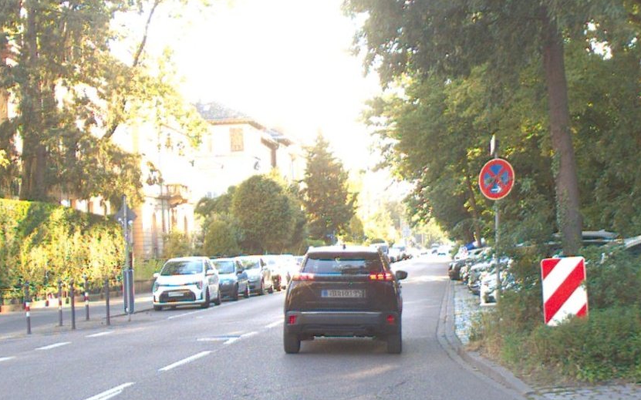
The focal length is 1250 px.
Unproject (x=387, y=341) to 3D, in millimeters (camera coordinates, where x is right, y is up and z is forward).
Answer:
(982, -1971, 18198)

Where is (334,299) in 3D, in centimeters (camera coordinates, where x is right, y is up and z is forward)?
(20, -133, 1754)

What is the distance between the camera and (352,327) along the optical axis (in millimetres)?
17516

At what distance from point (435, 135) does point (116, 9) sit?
18039mm

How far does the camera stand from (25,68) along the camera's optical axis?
4596 centimetres

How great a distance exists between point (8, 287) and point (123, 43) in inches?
678

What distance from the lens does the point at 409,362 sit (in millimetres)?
17301

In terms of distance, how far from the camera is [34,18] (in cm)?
4718

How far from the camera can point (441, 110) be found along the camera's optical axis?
58.9 meters

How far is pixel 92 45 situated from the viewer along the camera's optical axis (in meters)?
47.6

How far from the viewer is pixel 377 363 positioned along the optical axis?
55.7 feet

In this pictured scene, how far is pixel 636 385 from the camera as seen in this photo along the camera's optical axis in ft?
43.3

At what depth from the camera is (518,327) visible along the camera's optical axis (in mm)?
15842

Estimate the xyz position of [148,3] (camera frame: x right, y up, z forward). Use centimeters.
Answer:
(-636, 695, 4698)

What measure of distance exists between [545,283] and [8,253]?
26.3 metres
